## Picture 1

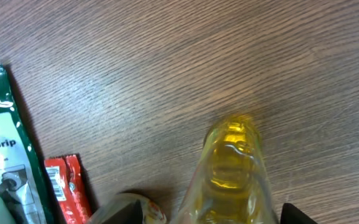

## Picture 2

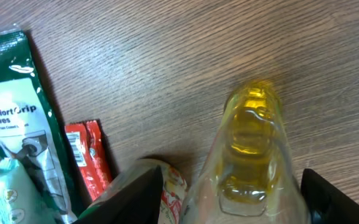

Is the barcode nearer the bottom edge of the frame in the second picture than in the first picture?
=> No.
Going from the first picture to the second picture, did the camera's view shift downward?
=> Yes.
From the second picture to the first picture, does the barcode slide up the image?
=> No.
